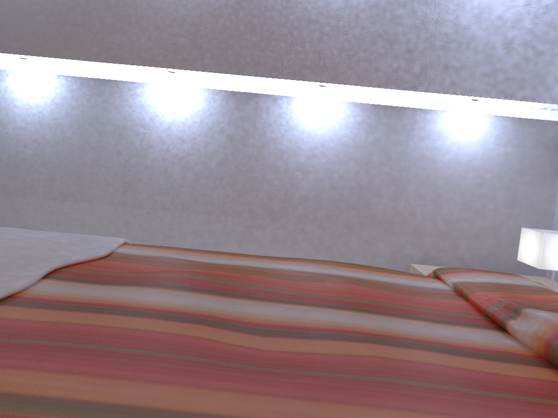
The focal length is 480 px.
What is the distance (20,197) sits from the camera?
128 inches

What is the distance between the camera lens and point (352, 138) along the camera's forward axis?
3.14m

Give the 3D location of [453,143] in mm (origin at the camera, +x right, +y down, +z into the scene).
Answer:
(1126, -421, 3127)

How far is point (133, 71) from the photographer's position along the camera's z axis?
10.3 ft

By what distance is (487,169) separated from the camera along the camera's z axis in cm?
313

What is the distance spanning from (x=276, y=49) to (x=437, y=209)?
1452 millimetres

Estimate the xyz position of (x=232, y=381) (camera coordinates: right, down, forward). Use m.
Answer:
(-0.07, 0.28, 0.77)

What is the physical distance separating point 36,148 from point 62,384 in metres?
2.90

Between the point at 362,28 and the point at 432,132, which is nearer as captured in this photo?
the point at 362,28

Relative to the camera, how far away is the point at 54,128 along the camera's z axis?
320 centimetres

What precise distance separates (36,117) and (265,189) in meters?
1.59

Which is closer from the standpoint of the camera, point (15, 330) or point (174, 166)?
point (15, 330)

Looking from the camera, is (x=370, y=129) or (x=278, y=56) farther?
(x=370, y=129)

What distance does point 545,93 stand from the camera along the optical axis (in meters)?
2.87

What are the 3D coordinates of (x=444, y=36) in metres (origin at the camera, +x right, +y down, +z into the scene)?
(0.98, -1.02, 2.86)

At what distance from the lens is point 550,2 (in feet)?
9.27

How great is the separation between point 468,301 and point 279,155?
6.12 feet

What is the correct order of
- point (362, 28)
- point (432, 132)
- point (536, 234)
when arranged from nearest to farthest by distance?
1. point (536, 234)
2. point (362, 28)
3. point (432, 132)

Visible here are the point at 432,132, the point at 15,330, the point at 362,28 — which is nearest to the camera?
the point at 15,330

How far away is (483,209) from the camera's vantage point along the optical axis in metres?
3.15

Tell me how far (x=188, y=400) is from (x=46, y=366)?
0.80 ft

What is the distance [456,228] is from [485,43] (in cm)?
116

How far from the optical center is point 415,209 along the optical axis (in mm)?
3169
